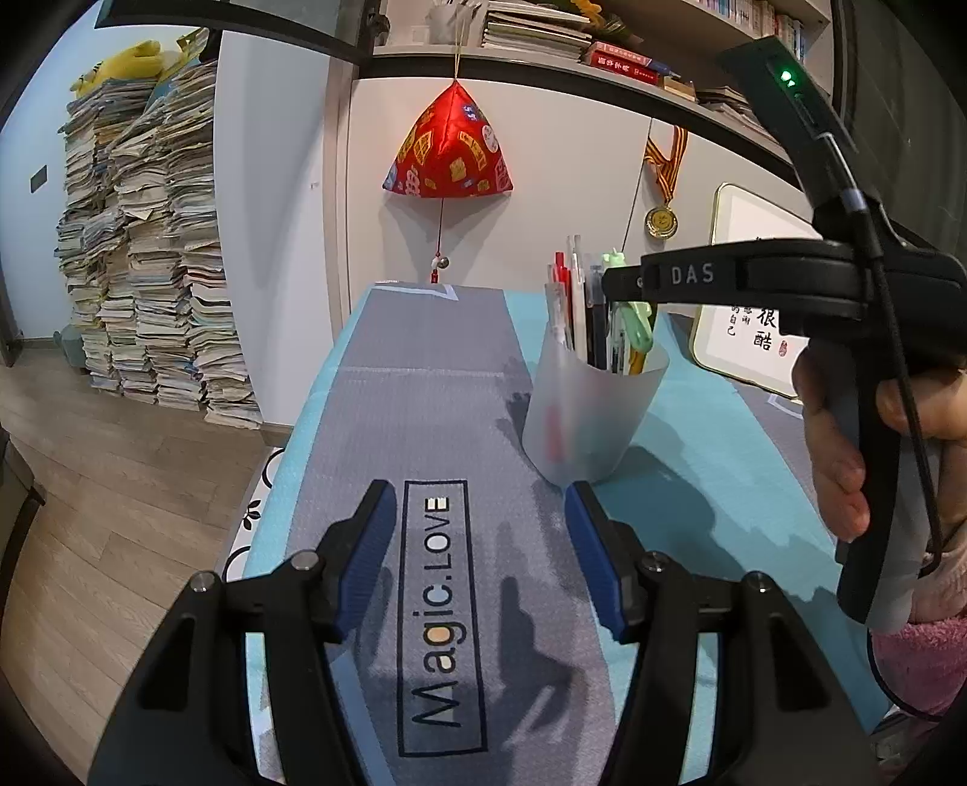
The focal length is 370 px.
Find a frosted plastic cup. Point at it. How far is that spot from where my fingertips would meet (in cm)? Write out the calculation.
Where the fingertips would meet: at (485, 491), depth: about 13.1 cm
Frosted plastic cup: at (585, 413), depth: about 19.7 cm
Forward = object depth - fingertip depth = 19.7 - 13.1 = 6.6 cm
Right of the fingertips: about 5.5 cm
Down from the fingertips: about -2.5 cm
Straight-line distance = sqrt(forward^2 + right^2 + down^2) = sqrt(6.6^2 + 5.5^2 + (-2.5)^2) = 8.9 cm
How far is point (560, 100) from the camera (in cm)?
46.5
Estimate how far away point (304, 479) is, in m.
0.21
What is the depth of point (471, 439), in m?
0.26
